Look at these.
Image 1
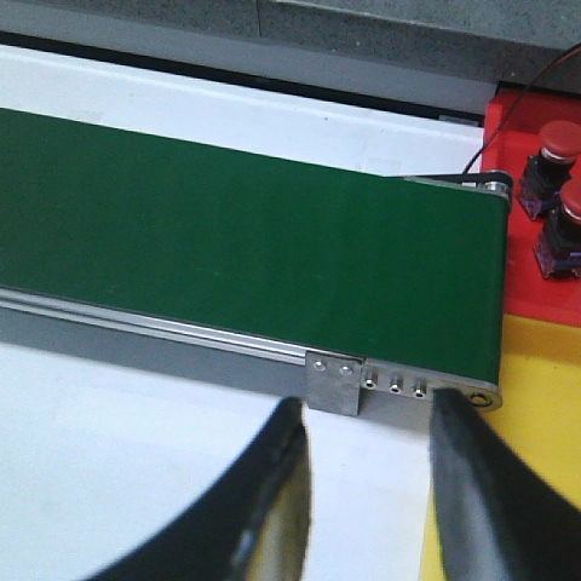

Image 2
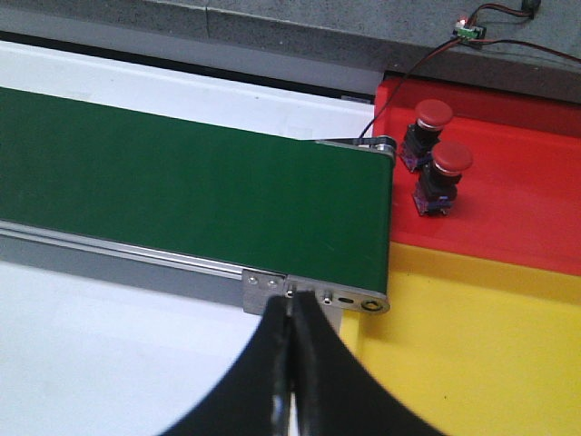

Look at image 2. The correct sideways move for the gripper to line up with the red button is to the right.
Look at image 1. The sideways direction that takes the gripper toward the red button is right.
